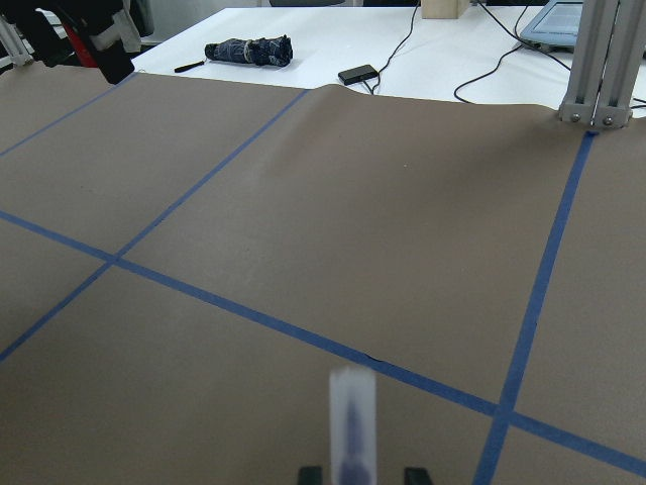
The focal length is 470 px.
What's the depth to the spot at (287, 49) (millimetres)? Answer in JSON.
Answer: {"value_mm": 1081}
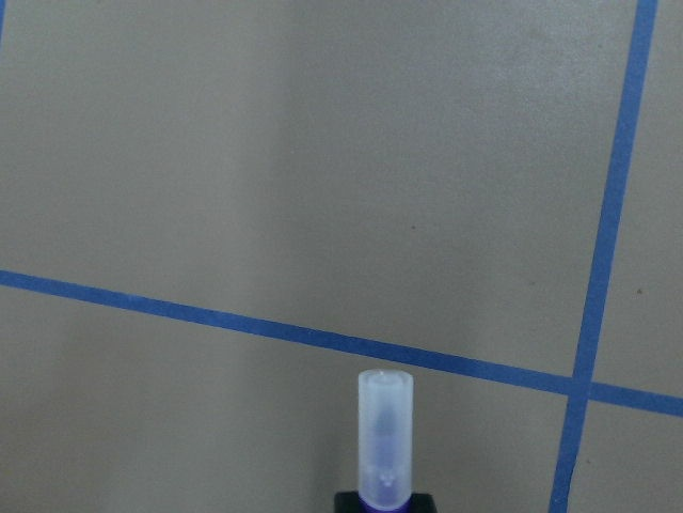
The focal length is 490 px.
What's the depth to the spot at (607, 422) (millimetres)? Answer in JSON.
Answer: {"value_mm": 264}
